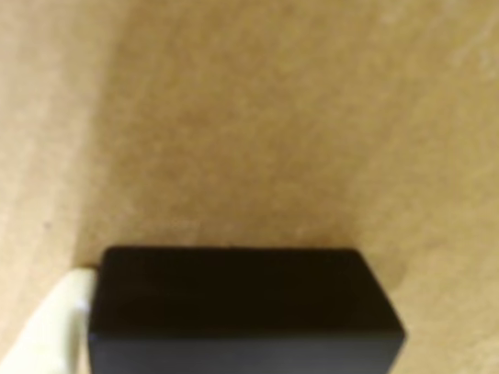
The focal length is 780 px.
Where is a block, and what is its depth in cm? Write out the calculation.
Pixel: (242, 330)
Edges: (89, 330), (403, 330)
Span in the image = 403 - 89 = 314 px
Actual span: about 3.9 cm
Distance = focal length * actual span / span in the image = 780 * 3.9 / 314 = 9.7 cm
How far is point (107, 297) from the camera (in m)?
0.097
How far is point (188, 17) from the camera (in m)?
0.089
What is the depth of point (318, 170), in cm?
10.3
